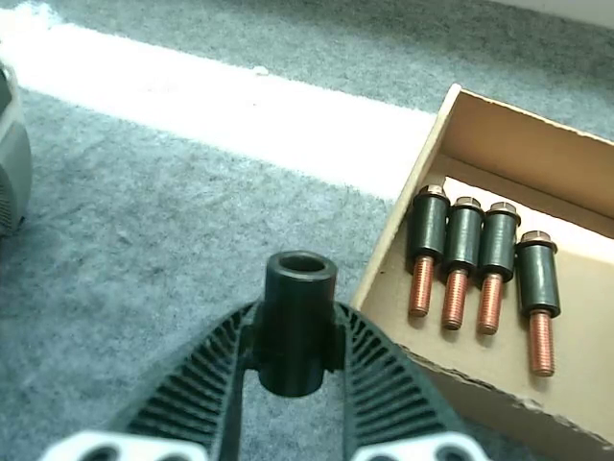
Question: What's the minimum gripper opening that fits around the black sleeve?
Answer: 0.8 inches.

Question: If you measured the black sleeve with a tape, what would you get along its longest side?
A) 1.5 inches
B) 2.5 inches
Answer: A

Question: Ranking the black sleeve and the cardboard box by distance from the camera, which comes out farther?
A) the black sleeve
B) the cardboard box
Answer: B

